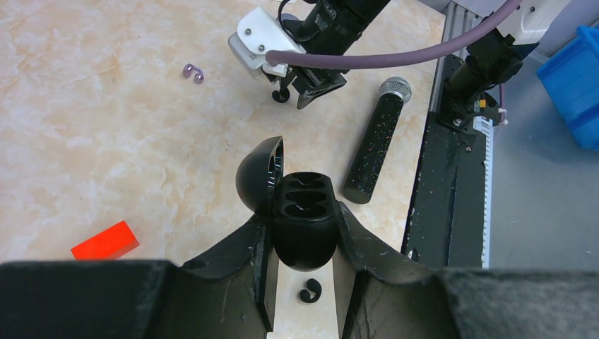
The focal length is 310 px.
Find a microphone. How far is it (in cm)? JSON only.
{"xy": [393, 90], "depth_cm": 47.7}
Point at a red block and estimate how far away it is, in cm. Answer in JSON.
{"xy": [107, 246], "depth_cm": 28.9}
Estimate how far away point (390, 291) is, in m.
0.045
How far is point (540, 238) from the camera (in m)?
0.476
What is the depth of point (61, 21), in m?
0.414
